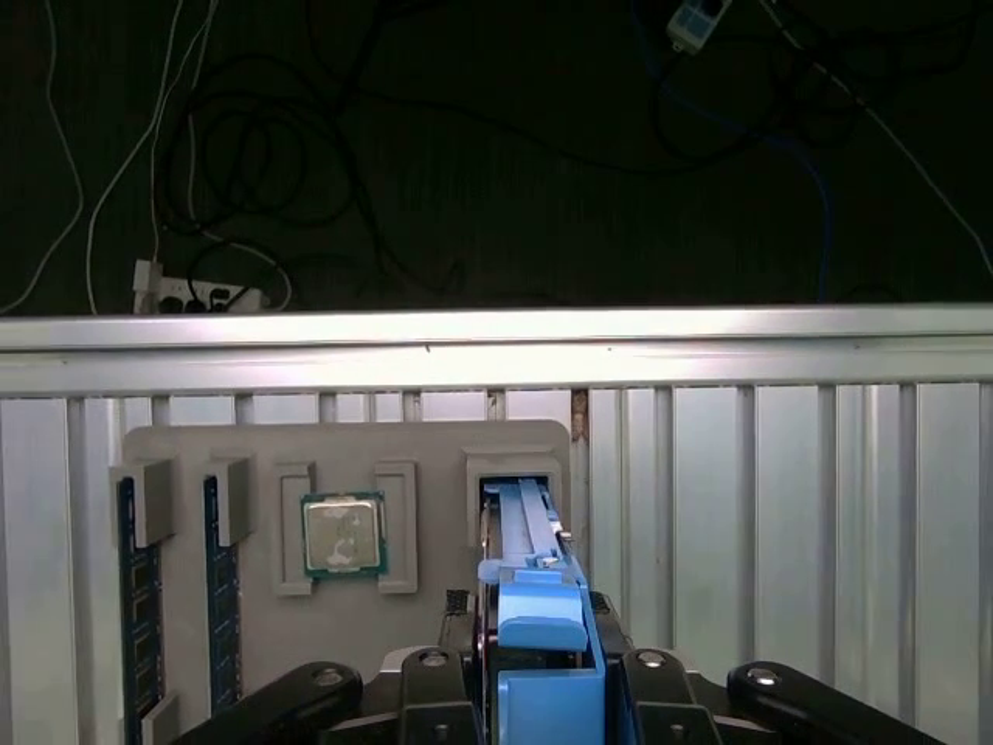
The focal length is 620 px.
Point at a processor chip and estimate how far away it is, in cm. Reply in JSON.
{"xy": [343, 536], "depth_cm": 27.2}
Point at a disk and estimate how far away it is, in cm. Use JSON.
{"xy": [526, 536], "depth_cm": 18.4}
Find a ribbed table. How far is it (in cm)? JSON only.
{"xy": [776, 467], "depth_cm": 29.6}
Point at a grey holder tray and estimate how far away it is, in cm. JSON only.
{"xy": [312, 450], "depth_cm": 28.2}
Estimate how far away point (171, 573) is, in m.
0.283
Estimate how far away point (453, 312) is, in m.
0.292
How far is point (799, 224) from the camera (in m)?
1.137
